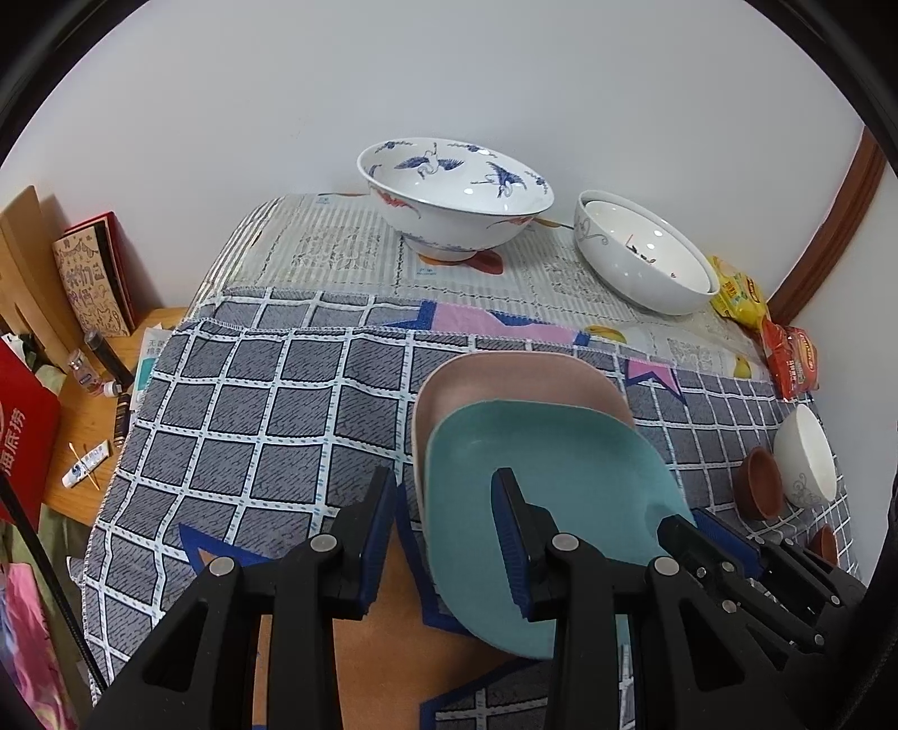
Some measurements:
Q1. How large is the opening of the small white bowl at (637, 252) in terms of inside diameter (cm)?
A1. 18.9 cm

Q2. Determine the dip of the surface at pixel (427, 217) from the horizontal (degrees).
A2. 66°

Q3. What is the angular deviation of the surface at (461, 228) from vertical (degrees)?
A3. 24°

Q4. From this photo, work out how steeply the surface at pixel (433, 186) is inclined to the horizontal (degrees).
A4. 48°

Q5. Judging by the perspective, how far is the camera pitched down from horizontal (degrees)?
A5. 49°

